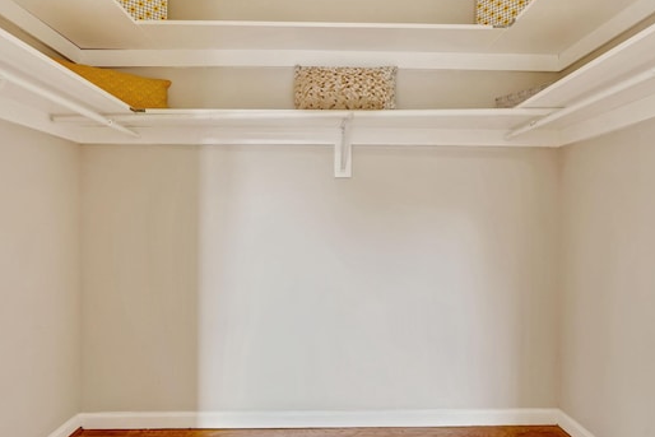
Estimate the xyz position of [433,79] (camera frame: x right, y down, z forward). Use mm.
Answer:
(537, -701, 2161)

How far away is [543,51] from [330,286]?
155cm

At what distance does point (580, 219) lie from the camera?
201 centimetres

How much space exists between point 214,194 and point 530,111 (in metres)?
1.46

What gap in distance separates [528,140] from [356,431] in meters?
1.66

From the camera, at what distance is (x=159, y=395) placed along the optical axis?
210 cm

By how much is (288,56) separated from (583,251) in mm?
1674

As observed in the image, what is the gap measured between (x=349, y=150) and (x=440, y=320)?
96 cm

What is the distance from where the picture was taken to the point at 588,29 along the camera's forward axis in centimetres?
187

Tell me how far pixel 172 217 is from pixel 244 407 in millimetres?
1003

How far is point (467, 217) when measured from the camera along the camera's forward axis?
2160mm

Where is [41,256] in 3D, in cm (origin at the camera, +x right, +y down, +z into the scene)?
(-121, 16, 180)

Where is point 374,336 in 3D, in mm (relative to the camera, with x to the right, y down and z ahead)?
(235, 597, 2156)

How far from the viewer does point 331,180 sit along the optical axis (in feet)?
7.01

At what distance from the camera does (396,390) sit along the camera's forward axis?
2.15 m

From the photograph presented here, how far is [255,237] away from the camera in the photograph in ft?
6.98

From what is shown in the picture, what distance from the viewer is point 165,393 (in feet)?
6.89

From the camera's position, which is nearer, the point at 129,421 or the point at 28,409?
the point at 28,409

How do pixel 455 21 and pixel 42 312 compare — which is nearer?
pixel 42 312

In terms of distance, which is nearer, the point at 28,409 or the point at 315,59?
the point at 28,409

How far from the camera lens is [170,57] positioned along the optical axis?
2.09 meters
